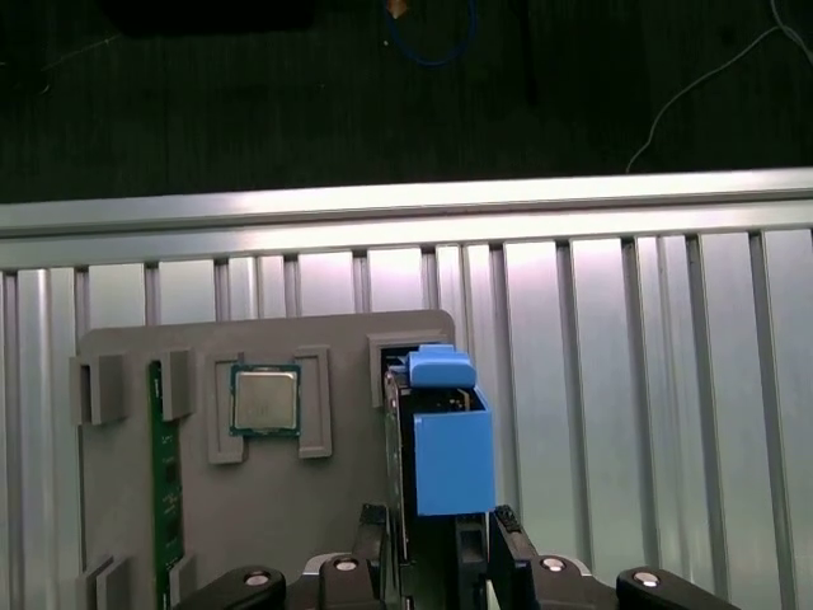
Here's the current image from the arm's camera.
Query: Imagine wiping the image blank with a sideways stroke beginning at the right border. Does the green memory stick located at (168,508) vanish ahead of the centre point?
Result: no
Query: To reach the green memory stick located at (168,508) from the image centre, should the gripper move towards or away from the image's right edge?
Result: away from
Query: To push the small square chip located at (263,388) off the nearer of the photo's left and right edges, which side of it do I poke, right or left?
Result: right
